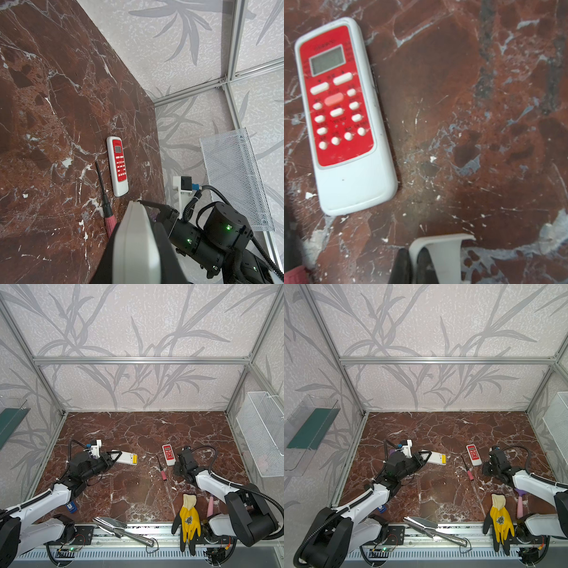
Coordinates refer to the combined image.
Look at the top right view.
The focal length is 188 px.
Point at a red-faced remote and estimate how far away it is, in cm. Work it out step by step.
Location: (347, 120)
Opposite edges: (321, 26), (362, 209)
Apparent size = √((362 - 321)² + (209 - 26)²) = 188 px
Real size ≈ 13.2 cm
Distance from the camera = focal length × real size / apparent size = 188 × 13.2 / 188 = 13.2 cm
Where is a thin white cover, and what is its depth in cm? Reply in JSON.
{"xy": [451, 258], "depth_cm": 10.3}
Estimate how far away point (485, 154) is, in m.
0.125
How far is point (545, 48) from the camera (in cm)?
12.7
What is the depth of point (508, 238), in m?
0.116
